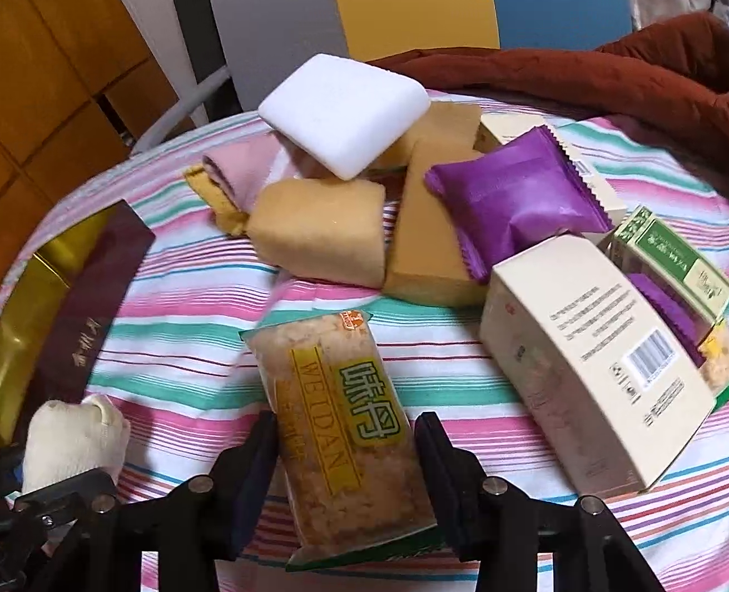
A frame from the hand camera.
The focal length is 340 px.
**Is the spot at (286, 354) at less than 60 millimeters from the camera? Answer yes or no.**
no

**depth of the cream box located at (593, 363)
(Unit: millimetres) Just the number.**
93

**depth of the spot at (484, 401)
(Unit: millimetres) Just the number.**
141

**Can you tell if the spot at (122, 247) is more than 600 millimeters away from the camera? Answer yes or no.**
no

